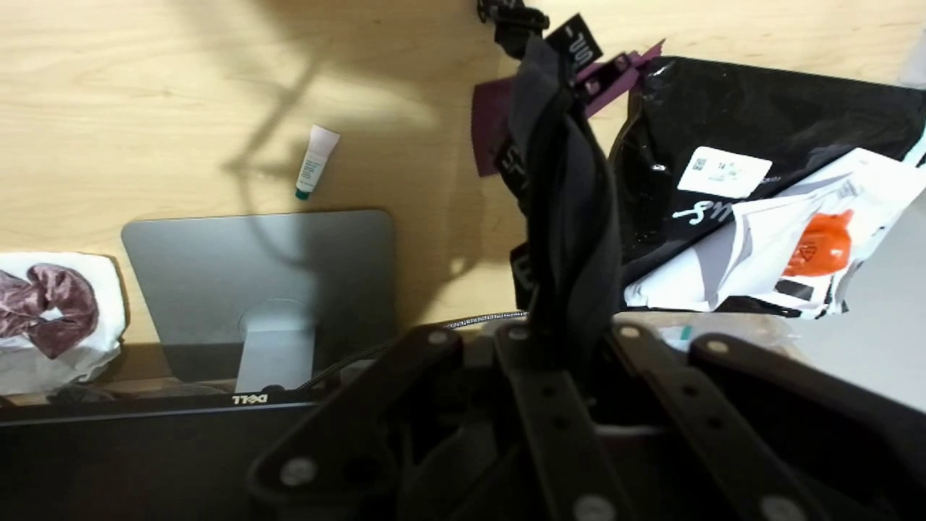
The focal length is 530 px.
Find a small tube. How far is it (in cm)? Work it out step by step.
Pixel: (315, 163)
Edges: (299, 198), (327, 130)
Apparent span = √((327 - 299)² + (198 - 130)²) = 74 px
Real span ≈ 6.7 cm
Distance = focal length × real span / apparent span = 530 × 6.7 / 74 = 48.0 cm
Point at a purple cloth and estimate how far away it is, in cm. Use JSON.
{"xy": [491, 123], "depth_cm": 48.0}
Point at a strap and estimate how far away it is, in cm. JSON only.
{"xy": [568, 181], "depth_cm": 12.7}
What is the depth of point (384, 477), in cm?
8.9
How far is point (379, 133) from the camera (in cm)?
47.3
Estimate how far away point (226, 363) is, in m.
0.583
